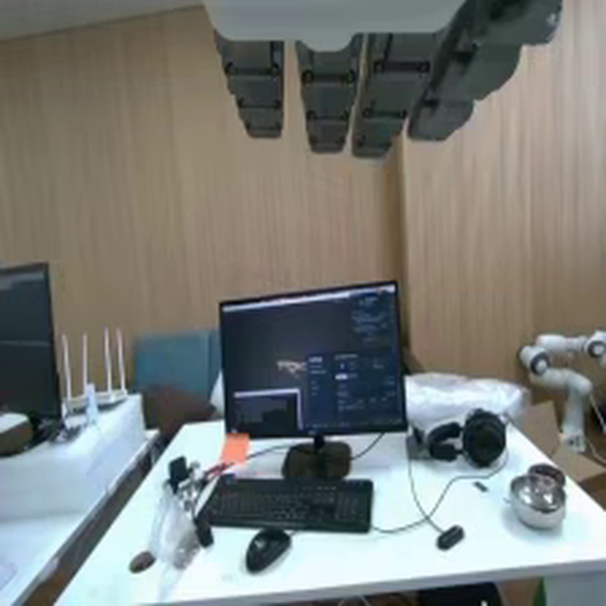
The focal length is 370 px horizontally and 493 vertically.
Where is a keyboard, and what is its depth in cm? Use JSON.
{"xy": [320, 507], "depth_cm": 93.7}
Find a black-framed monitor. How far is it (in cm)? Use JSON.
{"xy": [317, 363], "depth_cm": 111.2}
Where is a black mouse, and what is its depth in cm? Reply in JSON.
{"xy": [269, 545], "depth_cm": 81.2}
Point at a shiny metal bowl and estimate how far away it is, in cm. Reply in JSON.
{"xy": [539, 501], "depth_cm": 81.7}
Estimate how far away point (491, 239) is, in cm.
255.7
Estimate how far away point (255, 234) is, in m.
2.83
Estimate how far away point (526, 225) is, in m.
2.55
